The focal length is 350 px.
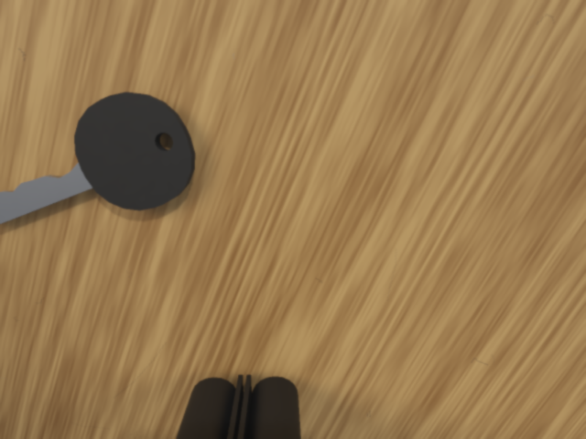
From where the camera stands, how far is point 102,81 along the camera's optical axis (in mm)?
77

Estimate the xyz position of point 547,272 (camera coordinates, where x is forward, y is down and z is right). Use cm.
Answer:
(8.8, 1.3, 6.3)

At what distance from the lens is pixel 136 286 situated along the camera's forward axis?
9.1 centimetres

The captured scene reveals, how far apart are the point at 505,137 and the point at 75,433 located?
0.465ft

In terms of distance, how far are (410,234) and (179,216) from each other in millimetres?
56

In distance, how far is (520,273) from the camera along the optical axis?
8.8 centimetres

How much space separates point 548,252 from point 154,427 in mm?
118

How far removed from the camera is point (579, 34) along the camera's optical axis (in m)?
0.073

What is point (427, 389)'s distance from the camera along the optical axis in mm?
98

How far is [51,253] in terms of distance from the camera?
89mm

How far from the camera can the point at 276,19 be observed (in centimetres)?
7.3

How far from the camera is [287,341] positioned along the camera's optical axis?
9.5cm

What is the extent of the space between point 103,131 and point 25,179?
25 millimetres

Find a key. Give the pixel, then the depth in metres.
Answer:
(116, 158), 0.079 metres

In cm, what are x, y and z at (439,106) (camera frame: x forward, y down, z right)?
(7.7, -2.5, 3.2)
